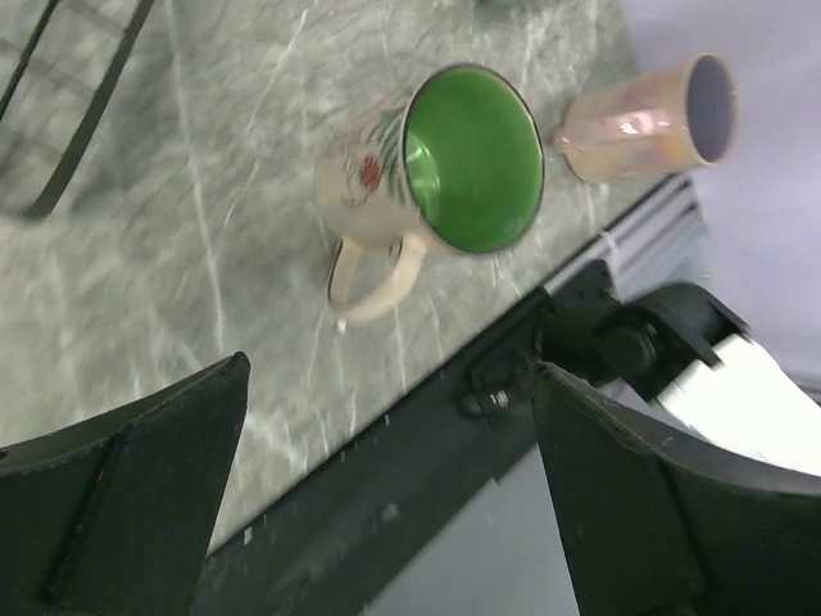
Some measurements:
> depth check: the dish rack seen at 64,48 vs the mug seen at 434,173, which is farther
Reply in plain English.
Out of the dish rack seen at 64,48 and the mug seen at 434,173, the one further from the camera is the mug.
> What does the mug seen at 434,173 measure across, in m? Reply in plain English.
The physical width of the mug seen at 434,173 comes out to 0.095 m.
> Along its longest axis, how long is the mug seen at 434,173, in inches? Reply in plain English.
The true length of the mug seen at 434,173, not its pixel size, is 5.5 in.
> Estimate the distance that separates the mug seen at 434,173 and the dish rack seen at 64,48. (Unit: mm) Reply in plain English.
Straight-line distance, the mug seen at 434,173 to the dish rack seen at 64,48: 228 mm.
